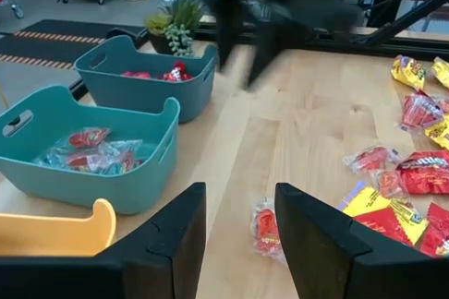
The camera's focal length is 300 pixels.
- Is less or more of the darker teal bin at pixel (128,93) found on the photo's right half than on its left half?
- less
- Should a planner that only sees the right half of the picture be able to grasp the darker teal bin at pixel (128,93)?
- no
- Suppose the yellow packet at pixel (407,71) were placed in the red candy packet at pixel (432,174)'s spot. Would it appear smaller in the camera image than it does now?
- no
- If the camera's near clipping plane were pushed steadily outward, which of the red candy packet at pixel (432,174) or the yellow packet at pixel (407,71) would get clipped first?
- the red candy packet
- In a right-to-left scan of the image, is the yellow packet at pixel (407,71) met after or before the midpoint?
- before
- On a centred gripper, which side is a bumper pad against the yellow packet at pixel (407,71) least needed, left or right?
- left
